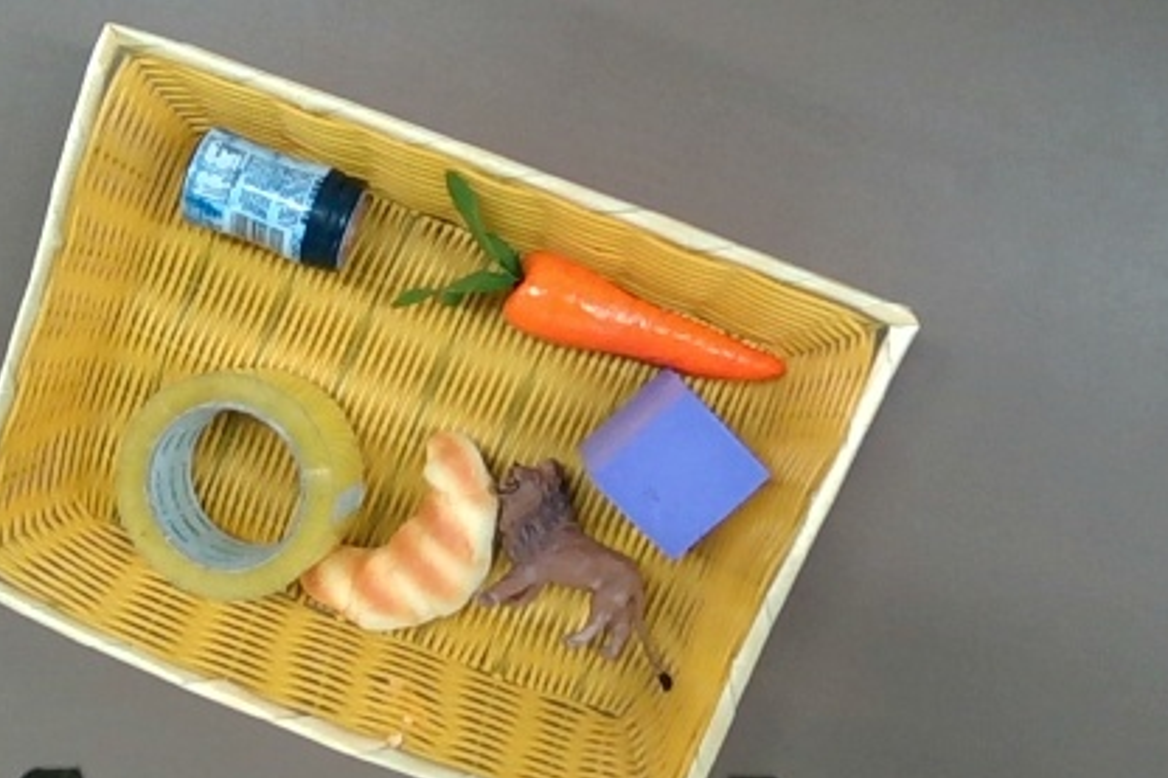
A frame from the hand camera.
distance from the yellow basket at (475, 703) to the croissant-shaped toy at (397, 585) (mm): 80
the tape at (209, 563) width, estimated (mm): 118
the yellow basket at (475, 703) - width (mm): 383
